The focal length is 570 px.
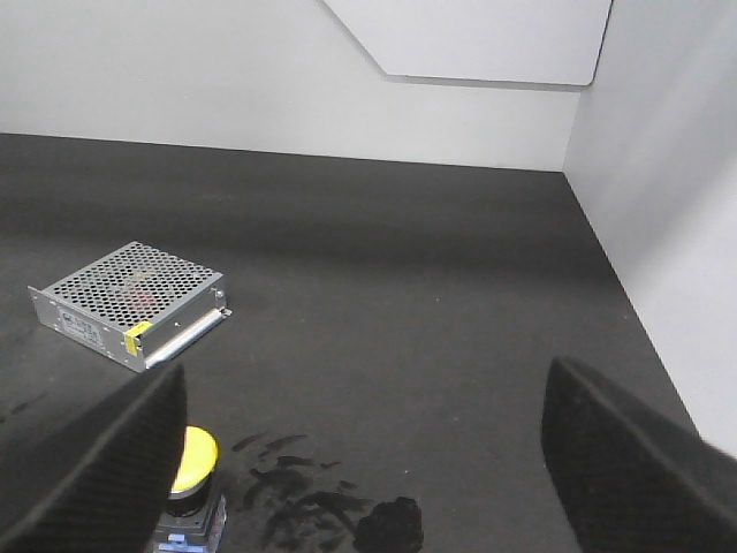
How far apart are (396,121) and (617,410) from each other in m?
0.742

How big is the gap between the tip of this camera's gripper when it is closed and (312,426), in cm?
30.3

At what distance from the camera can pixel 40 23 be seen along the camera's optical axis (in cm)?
77.3

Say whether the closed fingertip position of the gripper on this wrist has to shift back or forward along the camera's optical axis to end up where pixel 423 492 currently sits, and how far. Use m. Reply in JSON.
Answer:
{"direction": "forward", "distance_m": 0.244}

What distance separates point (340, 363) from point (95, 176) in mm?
480

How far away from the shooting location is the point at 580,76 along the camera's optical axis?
721 millimetres

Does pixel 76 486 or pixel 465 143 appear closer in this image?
pixel 76 486

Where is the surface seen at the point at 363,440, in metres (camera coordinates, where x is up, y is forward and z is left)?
(-0.127, 0.399, 0.000)

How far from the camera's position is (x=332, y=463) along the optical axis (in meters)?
0.381

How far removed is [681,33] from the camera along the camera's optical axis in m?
0.496

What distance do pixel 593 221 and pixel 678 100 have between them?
0.673ft

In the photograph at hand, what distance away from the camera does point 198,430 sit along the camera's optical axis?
0.308 metres

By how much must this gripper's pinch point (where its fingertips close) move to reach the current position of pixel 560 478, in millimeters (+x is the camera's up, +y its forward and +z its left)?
(-13, -7, -39)

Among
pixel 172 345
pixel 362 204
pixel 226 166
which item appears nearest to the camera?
pixel 172 345

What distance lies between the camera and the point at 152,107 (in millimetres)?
829

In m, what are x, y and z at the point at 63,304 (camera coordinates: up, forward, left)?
(-0.036, 0.457, 0.236)

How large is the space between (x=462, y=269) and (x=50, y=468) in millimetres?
535

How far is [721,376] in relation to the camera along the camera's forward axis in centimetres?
39.5

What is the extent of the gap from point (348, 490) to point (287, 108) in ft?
1.900

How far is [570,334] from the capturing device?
0.503 meters

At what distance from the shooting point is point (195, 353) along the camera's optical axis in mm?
470

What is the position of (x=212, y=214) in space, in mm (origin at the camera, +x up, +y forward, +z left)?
(52, 674, 177)

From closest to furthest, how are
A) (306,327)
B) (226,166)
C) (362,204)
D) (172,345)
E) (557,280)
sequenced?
(172,345) < (306,327) < (557,280) < (362,204) < (226,166)

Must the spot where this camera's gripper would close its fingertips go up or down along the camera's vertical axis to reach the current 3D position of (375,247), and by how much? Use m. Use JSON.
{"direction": "up", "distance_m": 0.043}

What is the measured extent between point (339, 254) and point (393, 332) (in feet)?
0.457

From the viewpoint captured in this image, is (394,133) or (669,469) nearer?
(669,469)
